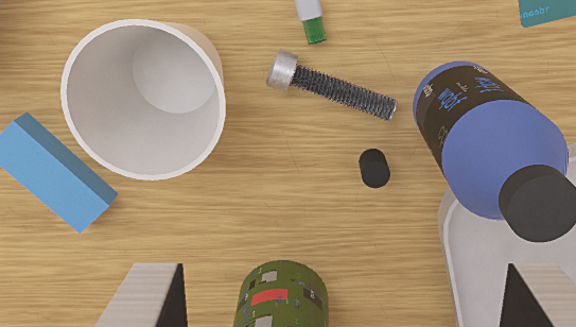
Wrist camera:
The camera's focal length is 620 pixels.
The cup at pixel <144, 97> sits 0.406 metres from the camera.
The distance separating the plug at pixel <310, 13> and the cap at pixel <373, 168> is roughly 0.104 metres.
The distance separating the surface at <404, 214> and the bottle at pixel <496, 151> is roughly 0.166 metres.
